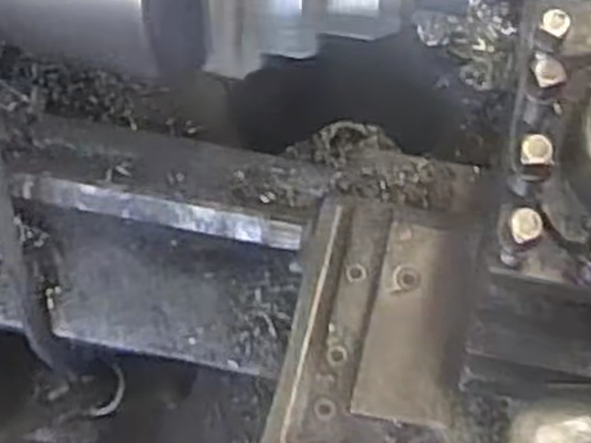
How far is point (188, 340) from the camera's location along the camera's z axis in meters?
0.765

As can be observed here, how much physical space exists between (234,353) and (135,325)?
84 mm

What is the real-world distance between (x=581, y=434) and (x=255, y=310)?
0.286 metres

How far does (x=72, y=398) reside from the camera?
86.1 centimetres

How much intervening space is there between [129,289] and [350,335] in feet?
0.700

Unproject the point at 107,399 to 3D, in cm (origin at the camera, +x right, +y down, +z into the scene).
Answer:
(-16.6, 16.0, 90.1)

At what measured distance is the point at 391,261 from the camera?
660 millimetres

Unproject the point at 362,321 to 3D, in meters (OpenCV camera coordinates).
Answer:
(0.050, 0.069, 0.653)

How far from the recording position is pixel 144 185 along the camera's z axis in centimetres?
71.8

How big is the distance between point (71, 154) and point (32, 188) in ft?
0.126

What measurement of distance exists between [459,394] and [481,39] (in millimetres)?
271

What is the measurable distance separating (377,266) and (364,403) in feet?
0.315

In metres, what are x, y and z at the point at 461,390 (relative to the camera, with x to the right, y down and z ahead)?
(0.114, 0.113, 0.622)

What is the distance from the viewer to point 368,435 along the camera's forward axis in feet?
2.055

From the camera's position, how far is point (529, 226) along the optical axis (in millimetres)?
438

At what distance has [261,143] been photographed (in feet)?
3.406

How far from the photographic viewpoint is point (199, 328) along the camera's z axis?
76.4 centimetres

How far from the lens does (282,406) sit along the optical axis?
0.638 m
